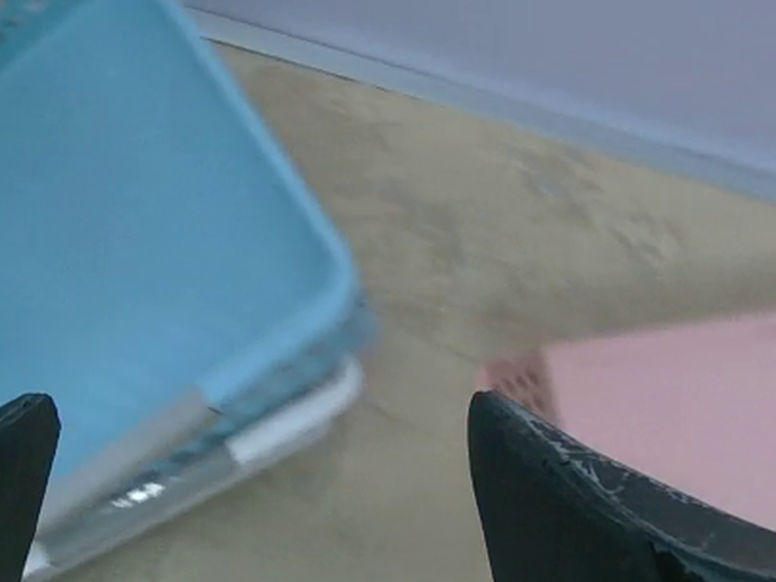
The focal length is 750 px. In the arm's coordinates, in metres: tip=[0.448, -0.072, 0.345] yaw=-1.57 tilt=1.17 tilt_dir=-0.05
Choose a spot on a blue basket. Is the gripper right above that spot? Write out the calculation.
Blue basket: at (29, 191)
Spot straight below the gripper: (229, 476)
Gap right in the picture ≈ -0.114 m
Gap up in the picture ≈ 0.160 m
Picture right, in the arm's axes = (cos(yaw), sin(yaw)) = (cos(-1.57), sin(-1.57)) = (0.001, -1.000)
Picture up, in the arm's axes = (-sin(yaw), cos(yaw)) = (1.000, 0.001)
Move = gap right * picture right + gap up * picture up = -0.114 * (0.001, -1.000) + 0.160 * (1.000, 0.001) = (0.160, 0.114) m
New position = tip + move = (0.448, -0.072) + (0.160, 0.114) = (0.608, 0.042) m
Length of the move = sqrt(0.160^2 + 0.114^2) = 0.196 m
Lined up (within 0.02 m)? 0.196 >= 0.02, so no
